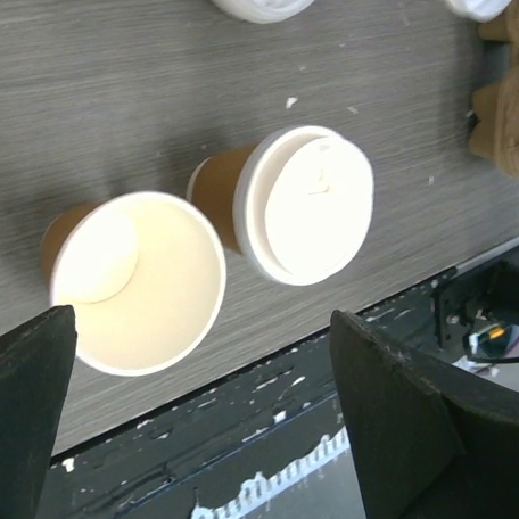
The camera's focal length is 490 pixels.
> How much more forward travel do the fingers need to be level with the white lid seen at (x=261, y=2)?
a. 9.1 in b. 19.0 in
a
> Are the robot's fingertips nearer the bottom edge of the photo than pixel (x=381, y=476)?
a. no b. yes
a
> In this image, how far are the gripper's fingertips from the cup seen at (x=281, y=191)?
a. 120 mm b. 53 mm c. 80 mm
a
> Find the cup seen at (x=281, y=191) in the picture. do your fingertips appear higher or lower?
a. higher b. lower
b
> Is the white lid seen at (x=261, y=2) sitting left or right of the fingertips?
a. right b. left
a
